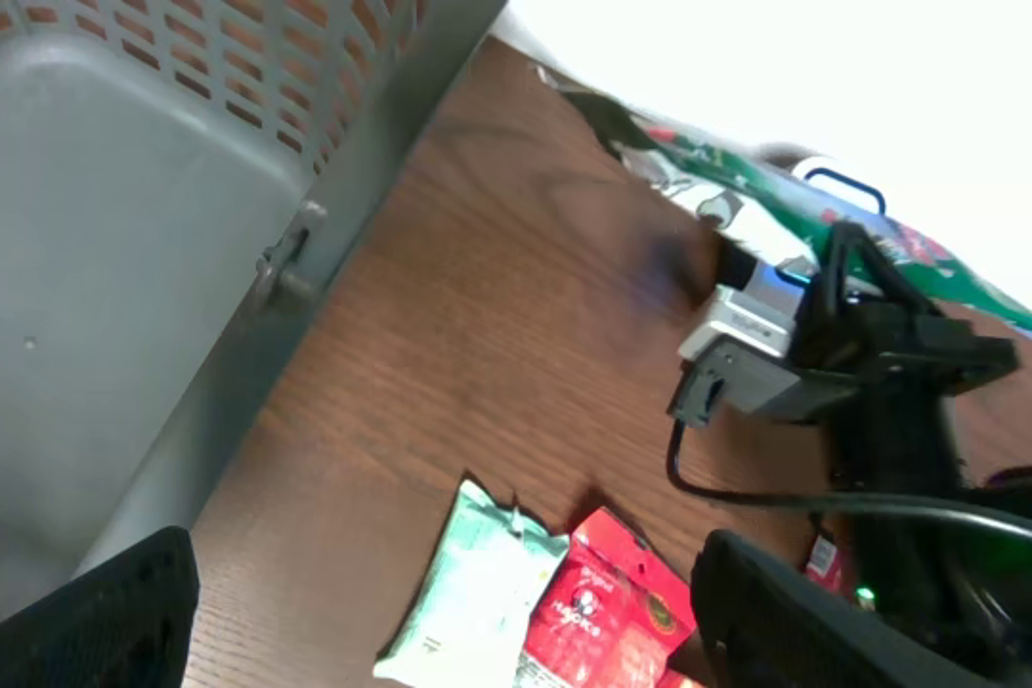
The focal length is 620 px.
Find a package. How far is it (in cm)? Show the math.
Position in the image: (455, 650)
Endpoints: (424, 579), (526, 627)
Size in pixels = √((526 − 424)² + (627 − 579)²) = 113 px
Physical size ≈ 7.1 cm
Distance = focal length × physical size ÷ size in pixels = 620 × 7.1 ÷ 113 = 39.0 cm
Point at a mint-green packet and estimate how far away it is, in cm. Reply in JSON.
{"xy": [807, 209], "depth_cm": 33.7}
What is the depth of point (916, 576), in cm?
25.2
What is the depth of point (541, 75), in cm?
49.9
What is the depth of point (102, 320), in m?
0.372
